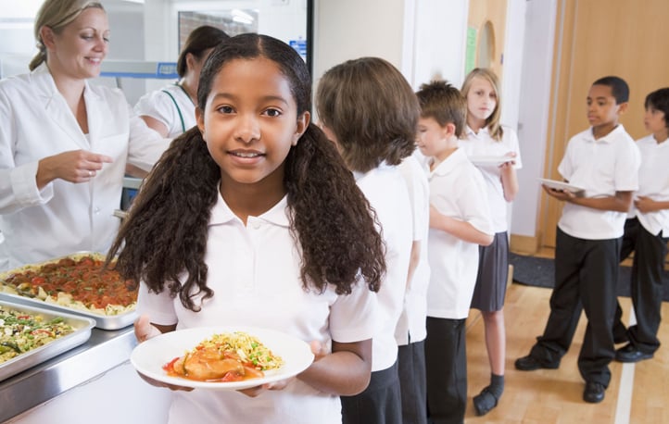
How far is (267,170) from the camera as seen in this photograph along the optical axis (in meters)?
0.99

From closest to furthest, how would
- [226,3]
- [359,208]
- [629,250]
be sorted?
[359,208], [226,3], [629,250]

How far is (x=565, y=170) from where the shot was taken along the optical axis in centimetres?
336

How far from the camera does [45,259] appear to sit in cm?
196

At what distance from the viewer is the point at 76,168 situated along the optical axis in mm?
1678

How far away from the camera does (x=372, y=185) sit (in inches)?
64.3

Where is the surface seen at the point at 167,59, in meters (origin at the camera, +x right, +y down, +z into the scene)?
(-0.74, -0.67, 2.84)

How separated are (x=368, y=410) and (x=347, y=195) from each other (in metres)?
0.73

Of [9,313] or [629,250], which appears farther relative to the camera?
[629,250]

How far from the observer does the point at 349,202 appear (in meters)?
1.12

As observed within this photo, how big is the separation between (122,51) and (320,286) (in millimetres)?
2005

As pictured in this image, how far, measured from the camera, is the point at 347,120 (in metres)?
1.70

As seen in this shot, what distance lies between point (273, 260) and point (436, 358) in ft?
5.00

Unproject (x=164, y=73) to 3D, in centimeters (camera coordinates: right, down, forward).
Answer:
(-75, -61, 283)

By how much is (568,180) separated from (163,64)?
208cm

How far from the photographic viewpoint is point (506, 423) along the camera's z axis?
279 cm

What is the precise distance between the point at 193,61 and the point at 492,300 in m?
1.62

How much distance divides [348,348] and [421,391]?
1091 mm

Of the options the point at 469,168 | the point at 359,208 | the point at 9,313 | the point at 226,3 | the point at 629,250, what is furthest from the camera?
the point at 629,250

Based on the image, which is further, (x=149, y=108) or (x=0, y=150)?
(x=149, y=108)

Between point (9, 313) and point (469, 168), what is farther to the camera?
point (469, 168)

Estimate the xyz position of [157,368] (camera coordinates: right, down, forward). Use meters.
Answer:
(-0.25, 0.23, 0.92)

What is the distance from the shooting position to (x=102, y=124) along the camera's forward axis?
202 centimetres
